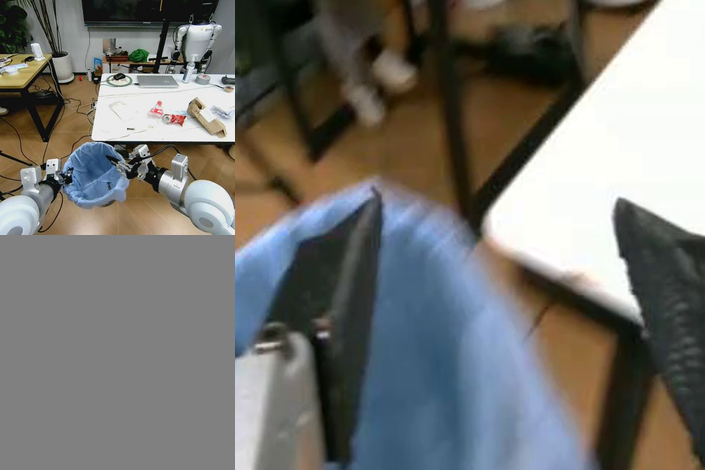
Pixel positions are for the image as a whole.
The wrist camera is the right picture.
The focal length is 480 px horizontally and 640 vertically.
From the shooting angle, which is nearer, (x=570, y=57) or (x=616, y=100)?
(x=616, y=100)

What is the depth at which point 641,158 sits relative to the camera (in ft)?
1.240

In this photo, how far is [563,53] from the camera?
6.368ft

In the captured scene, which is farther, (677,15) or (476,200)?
(476,200)

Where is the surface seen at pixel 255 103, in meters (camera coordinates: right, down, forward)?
(-1.121, -0.518, 2.413)

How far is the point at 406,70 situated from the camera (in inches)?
80.73

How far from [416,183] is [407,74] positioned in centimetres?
43.8

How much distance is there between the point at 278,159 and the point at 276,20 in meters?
0.469

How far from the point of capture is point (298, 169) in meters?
2.027

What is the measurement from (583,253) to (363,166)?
5.692ft

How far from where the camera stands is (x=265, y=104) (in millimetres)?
2438

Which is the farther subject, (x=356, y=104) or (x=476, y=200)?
(x=356, y=104)

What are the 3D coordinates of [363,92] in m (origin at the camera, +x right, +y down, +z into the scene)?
(-0.466, -0.468, 2.043)

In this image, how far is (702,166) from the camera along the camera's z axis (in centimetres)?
36.0

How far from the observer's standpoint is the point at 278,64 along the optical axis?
1867 mm

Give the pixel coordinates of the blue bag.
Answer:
[453,418]

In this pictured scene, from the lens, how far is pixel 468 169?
1435mm

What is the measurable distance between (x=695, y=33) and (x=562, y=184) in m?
0.224
